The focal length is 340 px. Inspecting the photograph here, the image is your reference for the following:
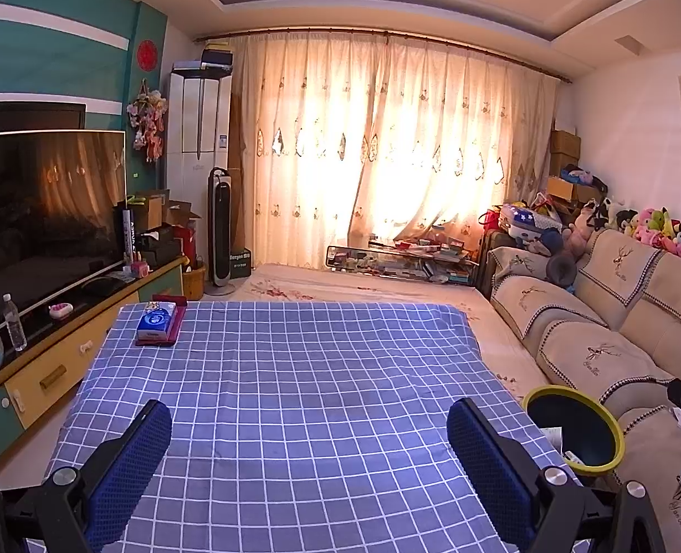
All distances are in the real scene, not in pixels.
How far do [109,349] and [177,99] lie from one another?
2.425 meters

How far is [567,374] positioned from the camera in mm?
1226

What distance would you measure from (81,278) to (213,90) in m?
1.738

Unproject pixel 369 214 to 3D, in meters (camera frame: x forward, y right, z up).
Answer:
(2.998, 0.260, 0.549)

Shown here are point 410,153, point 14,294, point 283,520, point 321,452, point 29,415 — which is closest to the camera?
point 283,520

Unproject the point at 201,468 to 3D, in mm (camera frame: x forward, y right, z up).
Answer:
(278, -135, -189)

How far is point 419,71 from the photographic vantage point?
8.376 feet

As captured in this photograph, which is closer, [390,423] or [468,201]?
[390,423]

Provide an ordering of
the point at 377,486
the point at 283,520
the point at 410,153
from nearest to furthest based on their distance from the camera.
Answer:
the point at 283,520 < the point at 377,486 < the point at 410,153

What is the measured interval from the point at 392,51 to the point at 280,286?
7.386 feet

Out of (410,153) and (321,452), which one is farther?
(410,153)

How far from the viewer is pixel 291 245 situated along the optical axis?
305.5 cm

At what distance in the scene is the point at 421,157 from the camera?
2.810 metres

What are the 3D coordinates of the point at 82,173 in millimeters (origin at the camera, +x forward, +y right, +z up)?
(1400, -1367, 607)

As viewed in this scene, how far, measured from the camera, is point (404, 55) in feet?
8.246

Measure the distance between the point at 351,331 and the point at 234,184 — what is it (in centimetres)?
257.2

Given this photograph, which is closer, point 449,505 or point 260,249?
point 449,505

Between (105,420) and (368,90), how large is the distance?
2.998m

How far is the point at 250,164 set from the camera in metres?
2.879

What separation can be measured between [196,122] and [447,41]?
2266mm

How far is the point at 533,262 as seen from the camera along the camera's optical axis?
215.1 cm

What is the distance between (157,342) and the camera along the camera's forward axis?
477mm

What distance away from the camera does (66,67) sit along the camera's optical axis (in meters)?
1.203
